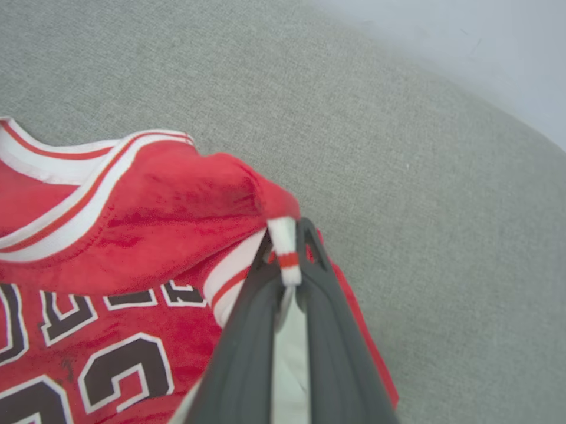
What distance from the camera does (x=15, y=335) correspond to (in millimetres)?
143

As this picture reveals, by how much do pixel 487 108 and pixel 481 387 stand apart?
272 millimetres

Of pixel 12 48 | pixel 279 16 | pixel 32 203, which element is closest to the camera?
pixel 32 203

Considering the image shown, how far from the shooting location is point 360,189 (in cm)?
21.9

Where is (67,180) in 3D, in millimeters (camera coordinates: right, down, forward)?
(-128, -19, 170)

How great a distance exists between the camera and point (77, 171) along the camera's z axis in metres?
0.171

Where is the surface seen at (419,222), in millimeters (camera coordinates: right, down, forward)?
(107, 8, 224)

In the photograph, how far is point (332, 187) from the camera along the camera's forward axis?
0.214m

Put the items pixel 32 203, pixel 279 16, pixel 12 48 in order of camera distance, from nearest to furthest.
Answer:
pixel 32 203
pixel 12 48
pixel 279 16

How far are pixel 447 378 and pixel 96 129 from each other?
0.293 m

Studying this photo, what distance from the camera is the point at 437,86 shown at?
0.288 meters

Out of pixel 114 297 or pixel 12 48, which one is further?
pixel 12 48

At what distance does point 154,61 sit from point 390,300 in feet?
0.799

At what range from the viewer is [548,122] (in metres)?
0.434

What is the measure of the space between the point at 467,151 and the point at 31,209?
0.331 meters

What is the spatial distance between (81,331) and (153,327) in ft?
0.119

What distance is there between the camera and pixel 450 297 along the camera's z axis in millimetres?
213

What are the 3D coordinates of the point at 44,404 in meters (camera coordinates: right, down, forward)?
(-0.112, 0.091, 0.131)

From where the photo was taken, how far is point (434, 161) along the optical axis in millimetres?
248

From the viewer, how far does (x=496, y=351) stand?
211 mm

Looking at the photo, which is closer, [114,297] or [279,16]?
[114,297]

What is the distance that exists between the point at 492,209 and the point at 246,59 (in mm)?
247
